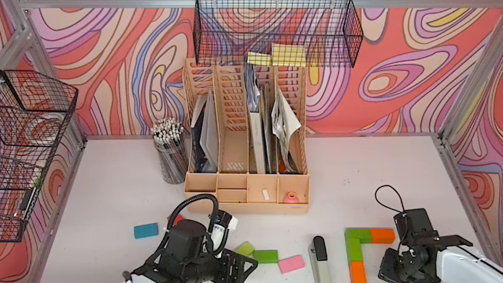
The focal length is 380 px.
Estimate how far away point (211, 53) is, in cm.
106.0
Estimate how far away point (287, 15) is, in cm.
97.9
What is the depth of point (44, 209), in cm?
106.9
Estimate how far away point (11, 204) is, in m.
0.753
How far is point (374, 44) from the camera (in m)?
1.046
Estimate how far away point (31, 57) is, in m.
1.001
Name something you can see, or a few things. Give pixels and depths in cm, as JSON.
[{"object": "orange block", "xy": [358, 277], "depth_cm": 90.7}, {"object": "green block carried", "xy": [356, 249], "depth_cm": 96.5}, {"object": "black white stapler", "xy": [323, 272], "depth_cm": 90.3}, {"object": "beige desk organizer", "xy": [250, 120], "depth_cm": 87.2}, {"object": "clear cup of pencils", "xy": [170, 137], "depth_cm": 97.5}, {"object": "pink wooden block", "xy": [288, 264], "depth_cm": 94.2}]
